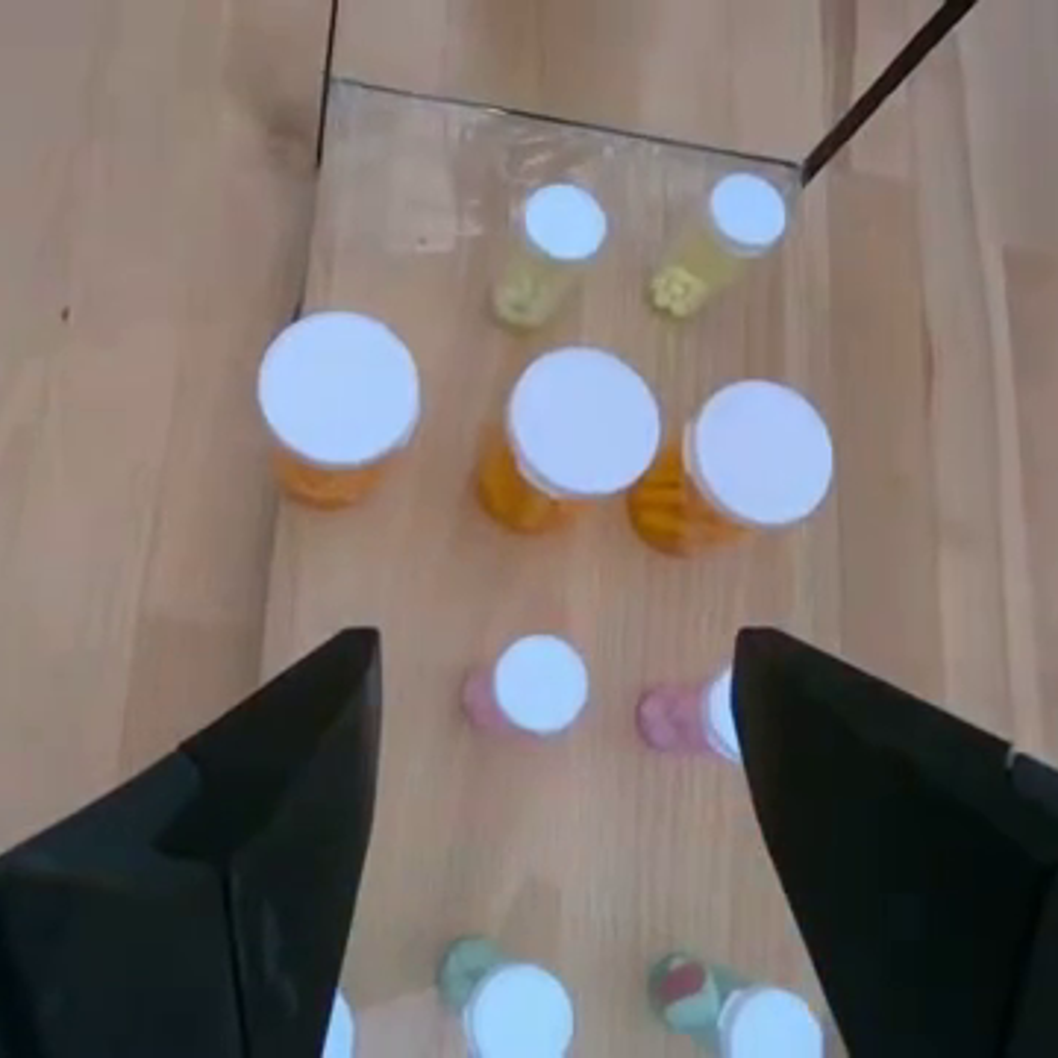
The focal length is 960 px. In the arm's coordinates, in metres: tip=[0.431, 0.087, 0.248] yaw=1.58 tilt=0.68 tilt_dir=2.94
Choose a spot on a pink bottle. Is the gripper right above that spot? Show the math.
Pink bottle: at (539, 686)
Spot straight below the gripper: (358, 785)
Offset right in the picture: about 0.039 m
Offset up in the picture: about 0.024 m
Picture right, in the arm's axes = (cos(yaw), sin(yaw)) = (cos(1.58), sin(1.58)) = (-0.009, 1.000)
Picture up, in the arm's axes = (-sin(yaw), cos(yaw)) = (-1.000, -0.009)
Move = offset right * picture right + offset up * picture up = 0.039 * (-0.009, 1.000) + 0.024 * (-1.000, -0.009) = (-0.024, 0.039) m
Goal = tip + move = (0.431, 0.087) + (-0.024, 0.039) = (0.407, 0.126) m
Length of the move = sqrt((-0.024)^2 + 0.039^2) = 0.046 m
Lined up (within 0.02 m)? 0.046 >= 0.02, so no
